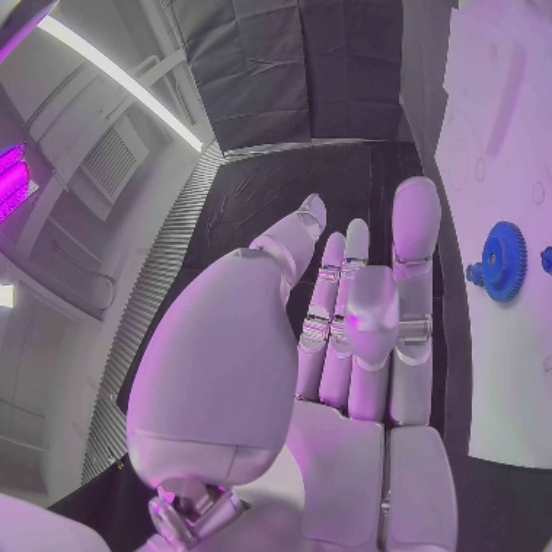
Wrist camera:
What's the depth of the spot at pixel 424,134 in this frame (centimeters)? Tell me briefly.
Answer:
The depth of the spot at pixel 424,134 is 31.1 centimeters.
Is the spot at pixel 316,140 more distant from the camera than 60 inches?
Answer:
no
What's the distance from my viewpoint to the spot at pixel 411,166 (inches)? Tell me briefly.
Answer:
The distance from the camera to the spot at pixel 411,166 is 32.7 inches.
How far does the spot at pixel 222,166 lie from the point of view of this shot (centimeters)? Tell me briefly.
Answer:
The z-distance from the camera to the spot at pixel 222,166 is 145.5 centimeters.
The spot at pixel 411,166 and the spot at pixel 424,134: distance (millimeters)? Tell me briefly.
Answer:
The spot at pixel 411,166 and the spot at pixel 424,134 are 683 millimeters apart.
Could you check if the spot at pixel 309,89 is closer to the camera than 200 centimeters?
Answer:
yes
